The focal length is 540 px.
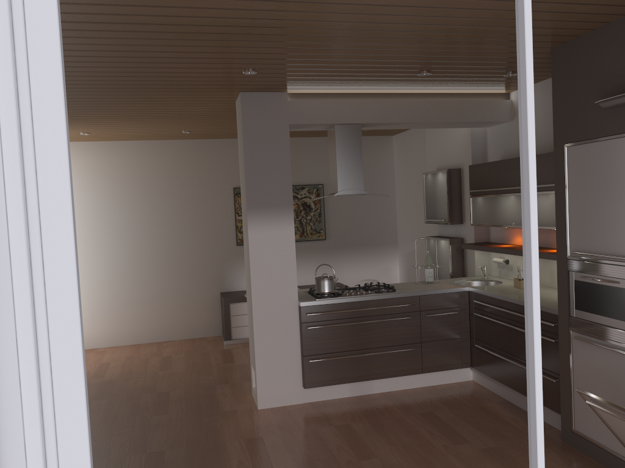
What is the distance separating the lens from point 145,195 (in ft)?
23.5

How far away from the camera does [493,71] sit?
13.9 feet

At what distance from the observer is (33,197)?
104 centimetres

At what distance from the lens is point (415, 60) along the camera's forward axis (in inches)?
148

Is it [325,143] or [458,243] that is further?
[325,143]

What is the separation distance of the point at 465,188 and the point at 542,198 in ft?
4.88

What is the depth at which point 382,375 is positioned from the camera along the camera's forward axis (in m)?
4.82

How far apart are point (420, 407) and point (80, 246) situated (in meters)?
4.80

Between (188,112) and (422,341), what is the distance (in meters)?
3.12

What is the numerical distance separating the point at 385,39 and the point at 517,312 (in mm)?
2370

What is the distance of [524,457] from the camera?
3561 millimetres

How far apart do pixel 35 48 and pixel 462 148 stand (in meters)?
5.19

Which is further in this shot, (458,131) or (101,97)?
(458,131)

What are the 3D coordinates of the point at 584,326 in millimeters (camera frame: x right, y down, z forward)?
(1760, 598, 3502)

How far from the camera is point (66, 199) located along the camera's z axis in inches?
41.8

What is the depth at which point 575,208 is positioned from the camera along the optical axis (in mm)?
3522

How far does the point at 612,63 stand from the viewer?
10.3 feet

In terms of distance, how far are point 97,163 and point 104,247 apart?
1.10 m

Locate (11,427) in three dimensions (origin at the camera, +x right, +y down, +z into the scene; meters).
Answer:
(-0.57, 0.37, 1.03)

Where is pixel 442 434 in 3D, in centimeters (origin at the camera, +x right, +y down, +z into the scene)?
(96, 147, 398)

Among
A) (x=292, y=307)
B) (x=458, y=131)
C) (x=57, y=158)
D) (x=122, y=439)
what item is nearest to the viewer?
(x=57, y=158)

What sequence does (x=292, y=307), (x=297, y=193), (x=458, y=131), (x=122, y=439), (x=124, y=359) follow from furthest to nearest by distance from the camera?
(x=297, y=193) → (x=124, y=359) → (x=458, y=131) → (x=292, y=307) → (x=122, y=439)
